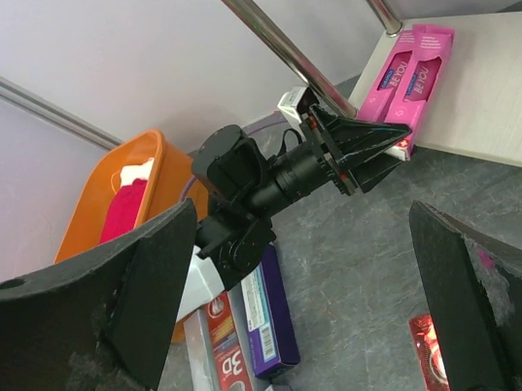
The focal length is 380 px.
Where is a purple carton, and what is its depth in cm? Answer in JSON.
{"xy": [275, 354], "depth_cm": 48.4}
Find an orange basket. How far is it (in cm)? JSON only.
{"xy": [169, 176], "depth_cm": 66.9}
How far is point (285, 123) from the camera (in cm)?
76.6
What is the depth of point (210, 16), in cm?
61.4
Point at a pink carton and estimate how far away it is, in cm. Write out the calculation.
Location: (433, 41)
Opposite edges: (398, 85), (432, 96)
Size in pixels = √((432 − 398)² + (96 − 85)²) = 36 px
True size ≈ 4.5 cm
Distance from the camera = focal length × true size / size in pixels = 380 × 4.5 / 36 = 47.5 cm
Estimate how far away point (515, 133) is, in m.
0.402
